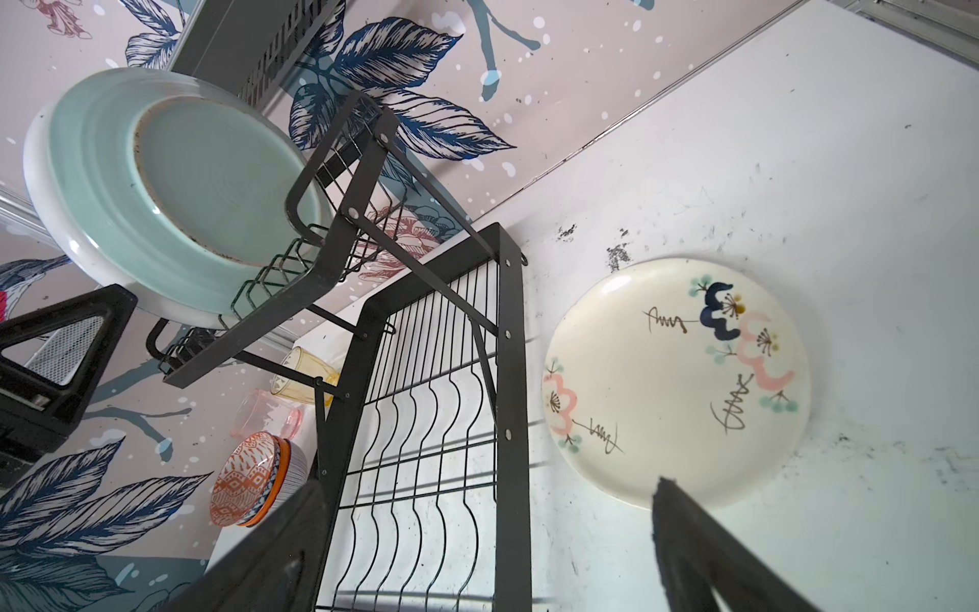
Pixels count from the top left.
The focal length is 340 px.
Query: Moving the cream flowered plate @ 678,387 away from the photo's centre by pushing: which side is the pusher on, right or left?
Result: Left
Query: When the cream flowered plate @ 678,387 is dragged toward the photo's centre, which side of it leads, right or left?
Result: Left
